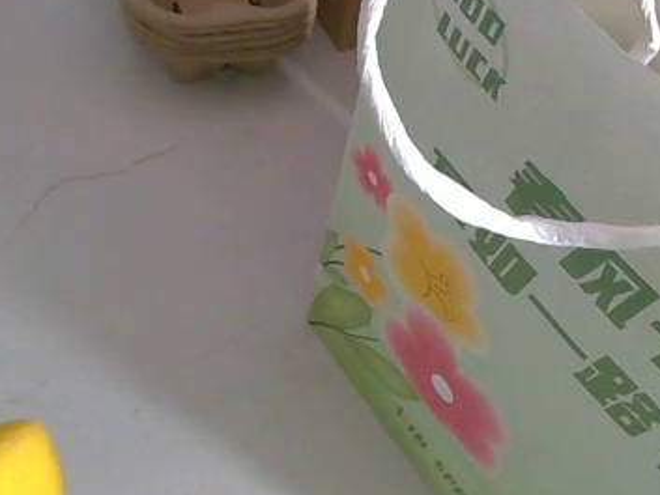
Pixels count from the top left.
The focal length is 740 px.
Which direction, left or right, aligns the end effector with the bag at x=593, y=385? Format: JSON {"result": "right"}
